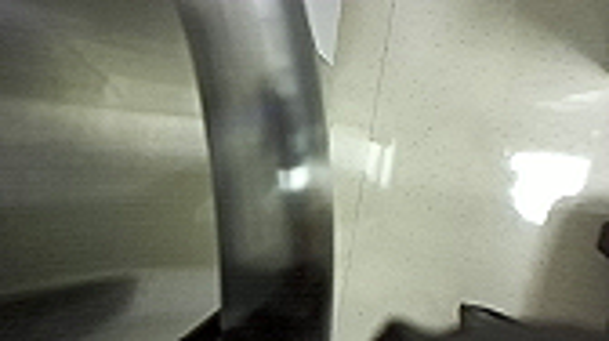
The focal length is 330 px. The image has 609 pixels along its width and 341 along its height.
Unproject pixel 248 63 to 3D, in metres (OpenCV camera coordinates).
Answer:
(-0.014, -0.027, 0.083)

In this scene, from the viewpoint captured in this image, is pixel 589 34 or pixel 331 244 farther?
pixel 589 34

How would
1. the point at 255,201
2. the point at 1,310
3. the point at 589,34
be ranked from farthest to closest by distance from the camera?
the point at 589,34, the point at 1,310, the point at 255,201

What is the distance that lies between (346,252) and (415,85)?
0.437 metres

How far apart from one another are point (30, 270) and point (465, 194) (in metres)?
0.772

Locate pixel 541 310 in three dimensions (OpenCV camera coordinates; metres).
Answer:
(0.524, 0.310, 0.721)

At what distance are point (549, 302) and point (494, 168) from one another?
0.317 meters

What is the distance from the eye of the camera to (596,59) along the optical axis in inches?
25.49

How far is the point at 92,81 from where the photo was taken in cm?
19.3

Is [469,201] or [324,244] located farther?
[469,201]

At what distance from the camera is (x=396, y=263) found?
80.9 cm

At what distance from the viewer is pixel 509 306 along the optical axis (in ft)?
2.438

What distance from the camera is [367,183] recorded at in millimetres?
801

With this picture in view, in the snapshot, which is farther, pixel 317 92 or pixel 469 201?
pixel 469 201

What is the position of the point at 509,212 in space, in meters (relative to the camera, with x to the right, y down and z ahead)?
(0.457, 0.094, 0.729)

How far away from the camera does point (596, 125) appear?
66.6 cm

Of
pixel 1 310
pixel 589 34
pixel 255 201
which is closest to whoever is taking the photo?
pixel 255 201

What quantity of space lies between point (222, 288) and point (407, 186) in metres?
0.738

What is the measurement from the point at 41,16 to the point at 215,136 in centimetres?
14.0

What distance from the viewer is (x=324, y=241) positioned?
9.4 centimetres

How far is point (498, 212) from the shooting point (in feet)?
2.412

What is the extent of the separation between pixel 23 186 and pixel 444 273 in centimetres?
81.5

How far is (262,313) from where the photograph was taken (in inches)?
3.53
